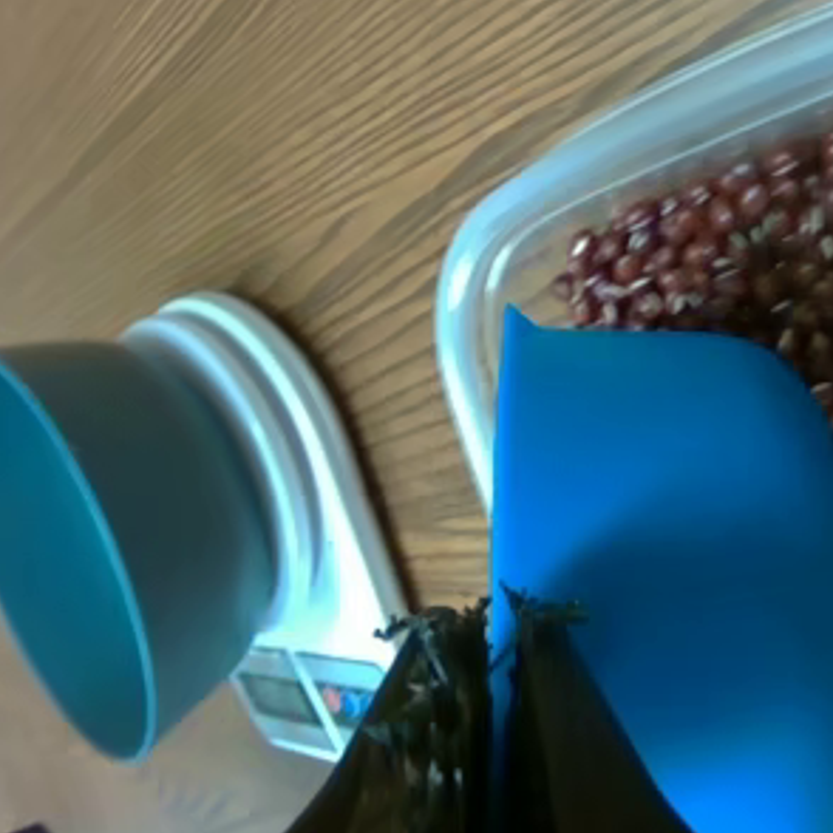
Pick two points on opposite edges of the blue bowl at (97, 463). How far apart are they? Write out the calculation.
True size ≈ 13.8 cm
Edges: (43, 343), (192, 704)
Size in the image = √((192 − 43)² + (704 − 343)²) = 391 px
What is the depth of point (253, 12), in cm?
33.9
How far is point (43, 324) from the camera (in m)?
0.558
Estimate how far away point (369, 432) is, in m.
0.358
